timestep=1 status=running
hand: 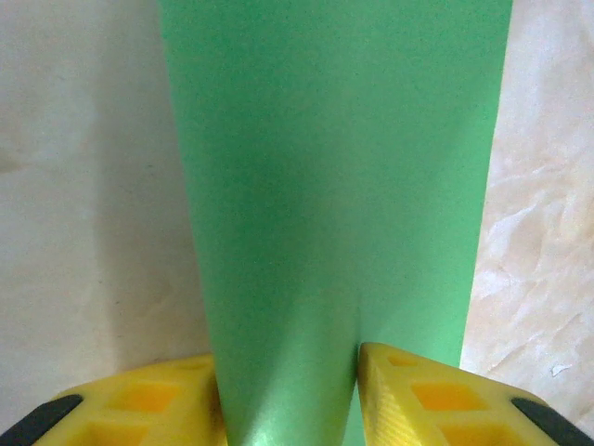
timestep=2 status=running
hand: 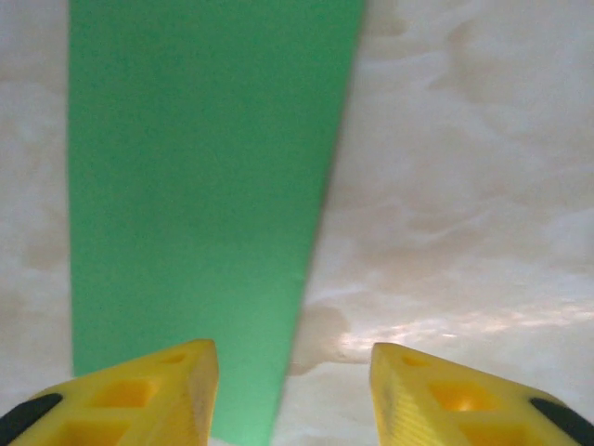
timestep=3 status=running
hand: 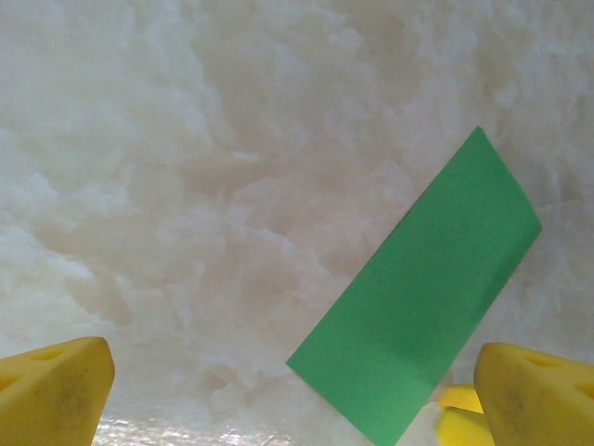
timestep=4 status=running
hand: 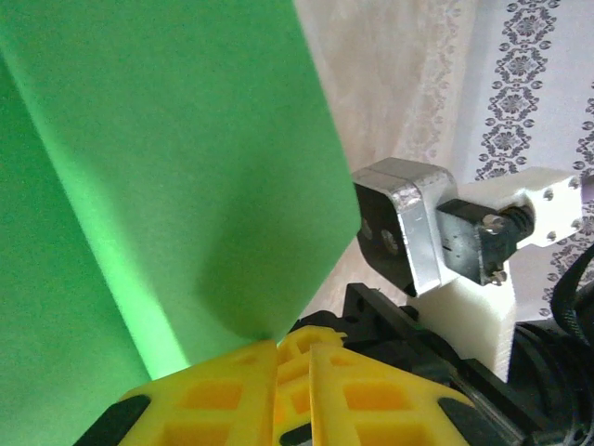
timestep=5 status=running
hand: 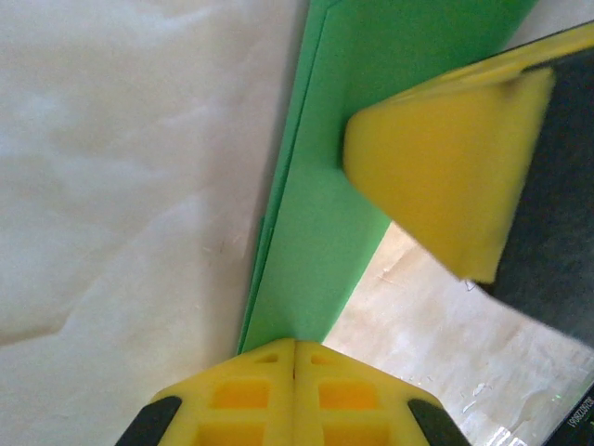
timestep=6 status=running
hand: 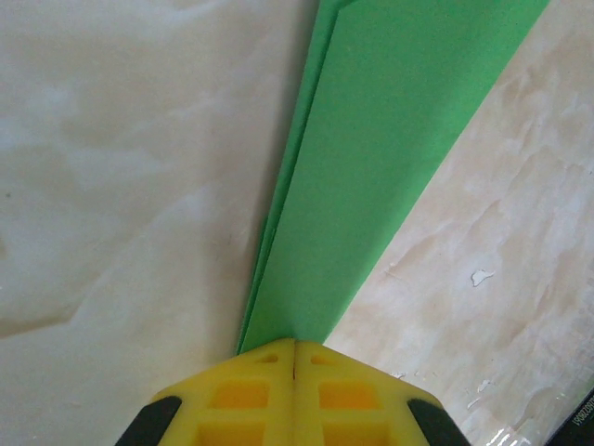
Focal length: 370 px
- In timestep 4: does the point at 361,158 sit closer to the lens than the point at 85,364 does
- no
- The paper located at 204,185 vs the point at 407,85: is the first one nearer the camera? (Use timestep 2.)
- no
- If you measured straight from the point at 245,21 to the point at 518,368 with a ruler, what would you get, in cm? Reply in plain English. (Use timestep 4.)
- Around 16.1 centimeters, point to point.
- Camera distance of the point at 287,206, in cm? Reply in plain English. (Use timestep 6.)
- Roughly 7.8 centimeters.
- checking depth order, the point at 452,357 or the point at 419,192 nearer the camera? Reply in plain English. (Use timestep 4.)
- The closer one is the point at 419,192.
